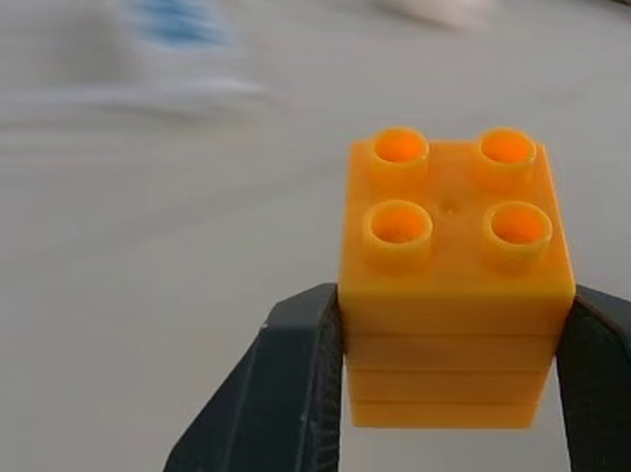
the orange brick @ (454, 279) depth estimate	8.8 cm
the surface at (550, 217) depth estimate	9.5 cm
the surface at (516, 161) depth estimate	9.8 cm
the surface at (178, 471) depth estimate	6.5 cm
the surface at (462, 209) depth estimate	9.7 cm
